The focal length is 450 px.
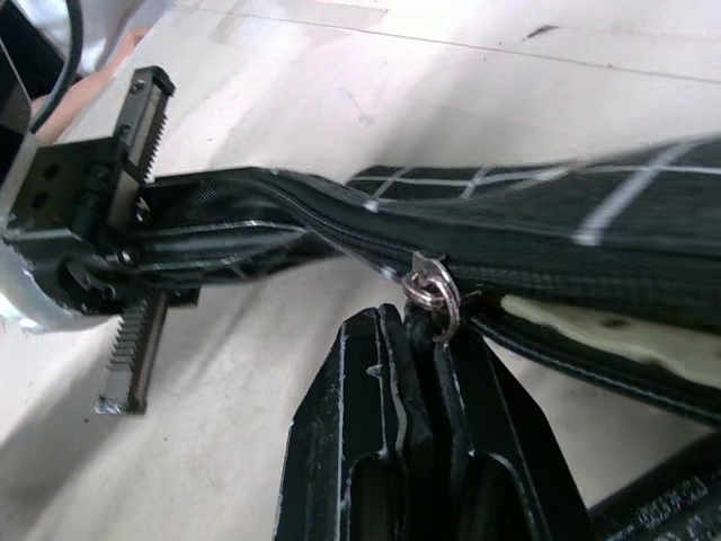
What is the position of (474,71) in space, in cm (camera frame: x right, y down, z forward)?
(6.1, -10.0, 22.2)

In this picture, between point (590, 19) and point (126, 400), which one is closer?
point (126, 400)

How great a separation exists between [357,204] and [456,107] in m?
0.15

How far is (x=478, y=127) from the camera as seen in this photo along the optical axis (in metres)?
0.20

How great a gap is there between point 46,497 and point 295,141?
239 mm

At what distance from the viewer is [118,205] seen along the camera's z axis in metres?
0.13

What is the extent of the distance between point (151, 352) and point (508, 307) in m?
0.11

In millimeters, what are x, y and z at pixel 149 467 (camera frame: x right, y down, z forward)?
(-97, 93, 207)

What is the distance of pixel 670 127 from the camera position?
0.16 m

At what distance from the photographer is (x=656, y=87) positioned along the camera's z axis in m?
0.17

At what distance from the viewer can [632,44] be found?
0.604 feet

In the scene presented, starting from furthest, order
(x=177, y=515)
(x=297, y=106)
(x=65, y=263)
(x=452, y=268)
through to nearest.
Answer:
(x=297, y=106) > (x=177, y=515) > (x=65, y=263) > (x=452, y=268)

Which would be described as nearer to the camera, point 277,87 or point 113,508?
point 113,508

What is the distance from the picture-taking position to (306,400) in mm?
68

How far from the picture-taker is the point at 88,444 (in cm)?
23.4

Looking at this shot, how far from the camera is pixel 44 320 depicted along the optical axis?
136 mm

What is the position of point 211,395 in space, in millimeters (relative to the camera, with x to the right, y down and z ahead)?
(-67, 59, 208)

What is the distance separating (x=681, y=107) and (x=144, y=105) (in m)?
0.19

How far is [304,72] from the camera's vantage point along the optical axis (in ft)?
0.97

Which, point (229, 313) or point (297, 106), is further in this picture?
point (297, 106)

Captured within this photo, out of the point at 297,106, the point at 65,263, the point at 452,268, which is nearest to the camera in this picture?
the point at 452,268

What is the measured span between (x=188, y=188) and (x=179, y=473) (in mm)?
136
